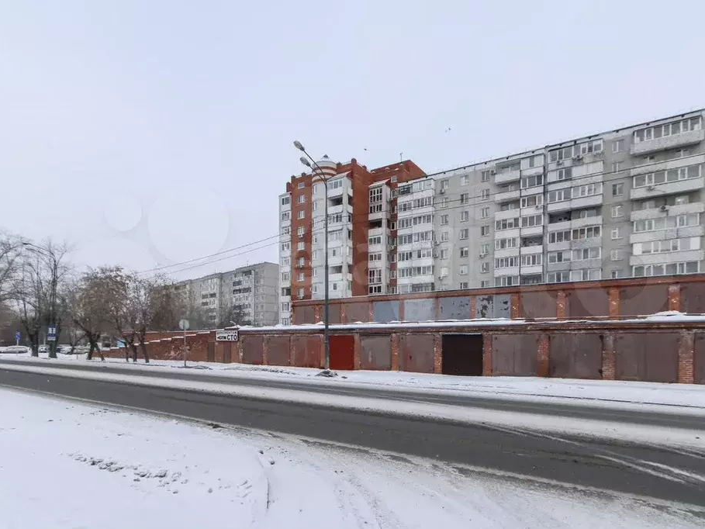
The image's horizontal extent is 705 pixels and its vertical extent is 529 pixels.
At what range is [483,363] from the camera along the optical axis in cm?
2230

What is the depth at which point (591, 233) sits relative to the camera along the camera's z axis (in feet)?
140

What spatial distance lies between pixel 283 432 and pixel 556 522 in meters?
5.76

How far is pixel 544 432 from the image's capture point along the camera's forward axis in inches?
323

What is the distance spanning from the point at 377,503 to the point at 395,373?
20.0m

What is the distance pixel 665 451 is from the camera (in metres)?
6.82

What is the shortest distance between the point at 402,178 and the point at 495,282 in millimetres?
23219

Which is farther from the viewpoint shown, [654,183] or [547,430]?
[654,183]

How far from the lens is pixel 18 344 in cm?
6641

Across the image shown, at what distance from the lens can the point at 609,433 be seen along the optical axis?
320 inches

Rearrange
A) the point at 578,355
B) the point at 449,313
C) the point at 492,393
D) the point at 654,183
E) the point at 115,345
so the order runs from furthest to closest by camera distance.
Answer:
the point at 115,345, the point at 654,183, the point at 449,313, the point at 578,355, the point at 492,393

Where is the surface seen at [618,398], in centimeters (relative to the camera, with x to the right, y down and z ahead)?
(939, 472, 1362)

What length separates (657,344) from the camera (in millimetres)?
18160

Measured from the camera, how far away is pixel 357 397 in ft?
44.4

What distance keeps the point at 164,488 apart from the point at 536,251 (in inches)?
1835

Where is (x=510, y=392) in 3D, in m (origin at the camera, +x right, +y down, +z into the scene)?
(6.12, 4.95, 15.09)

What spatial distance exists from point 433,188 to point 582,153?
17.9 m

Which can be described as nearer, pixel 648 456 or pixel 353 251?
pixel 648 456

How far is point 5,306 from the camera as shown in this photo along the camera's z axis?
50259mm

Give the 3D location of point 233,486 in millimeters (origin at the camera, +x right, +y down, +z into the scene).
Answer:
(-1519, 2844, 5162)

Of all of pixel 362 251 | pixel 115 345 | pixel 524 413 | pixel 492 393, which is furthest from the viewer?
pixel 362 251

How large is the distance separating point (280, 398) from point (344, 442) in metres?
5.92

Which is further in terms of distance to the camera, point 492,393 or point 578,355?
point 578,355
